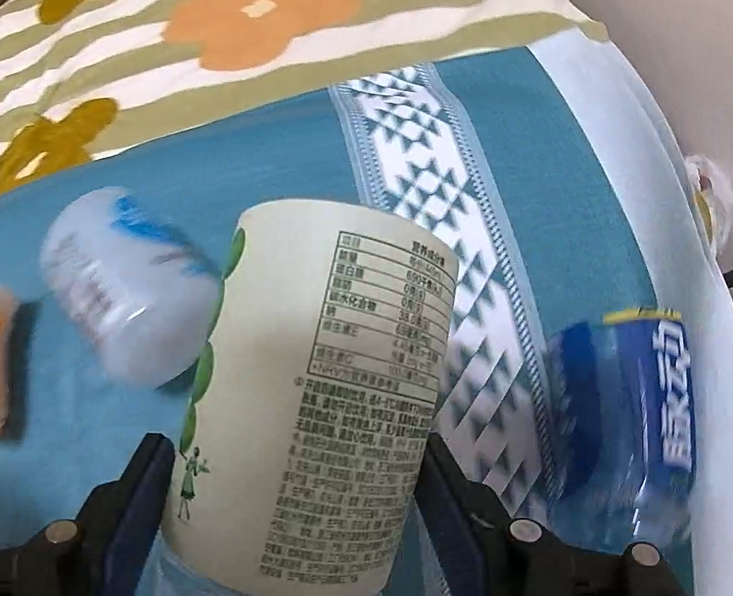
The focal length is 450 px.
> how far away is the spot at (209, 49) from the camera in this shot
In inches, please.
The depth is 20.9 inches.
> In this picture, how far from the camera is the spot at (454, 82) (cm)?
The depth is 26.5 centimetres.
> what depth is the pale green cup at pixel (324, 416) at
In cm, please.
8.4 centimetres.
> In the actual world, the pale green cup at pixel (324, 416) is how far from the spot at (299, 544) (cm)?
About 2.6 centimetres.
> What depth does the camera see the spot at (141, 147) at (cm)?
Looks like 25.7 centimetres.
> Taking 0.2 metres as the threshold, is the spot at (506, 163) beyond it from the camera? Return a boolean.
true
